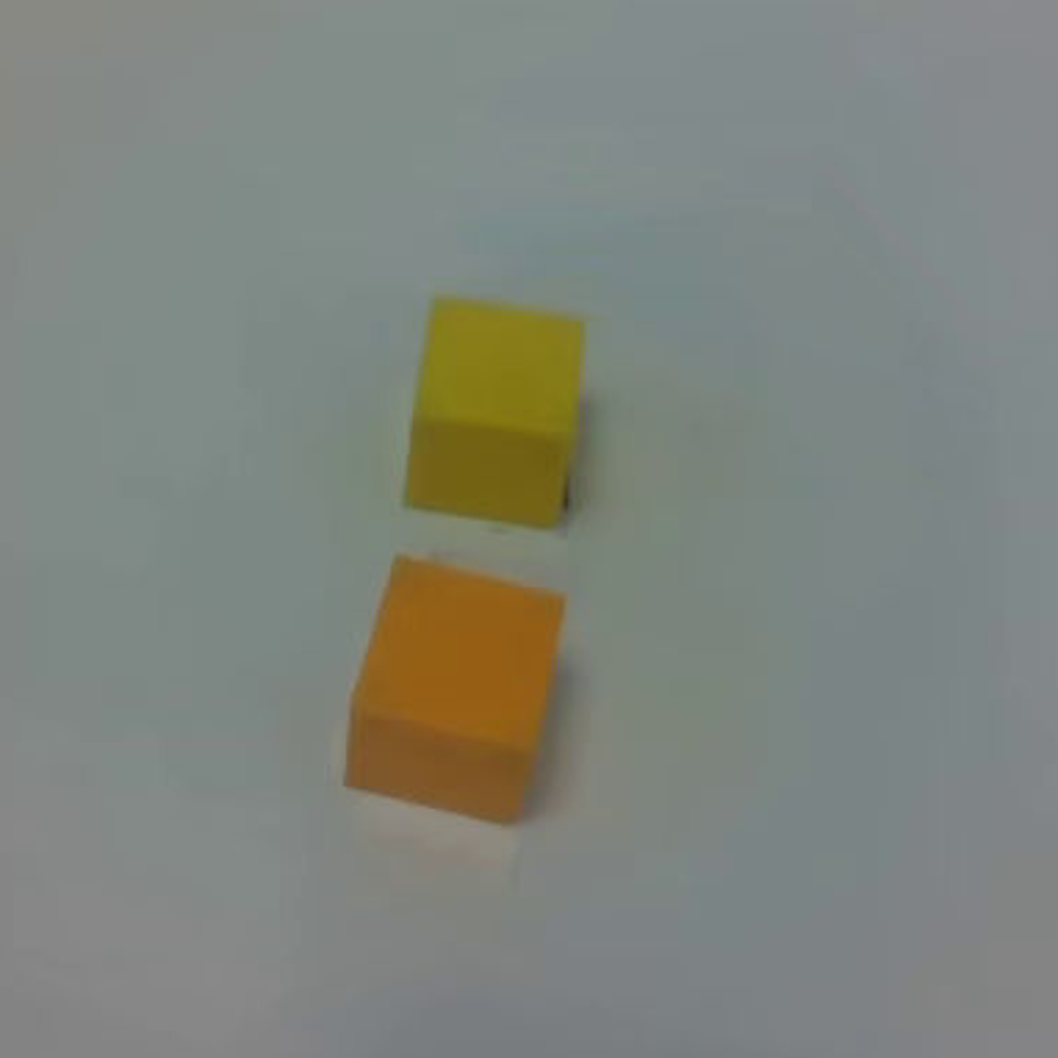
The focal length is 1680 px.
Find the true width of the orange cube at (461, 663). I need it in centimeters.
Answer:
4.0 centimeters
Does the yellow cube at (497, 400) measure less than 9 centimeters from side to side? Answer yes or no.
Answer:
yes
Kindly provide the distance between the orange cube at (461, 663) and the yellow cube at (497, 400). I need it in centimeters.
Answer:
7.4 centimeters
What's the z-distance of the orange cube at (461, 663) from the camera? I need it in centimeters.
Answer:
36.9 centimeters
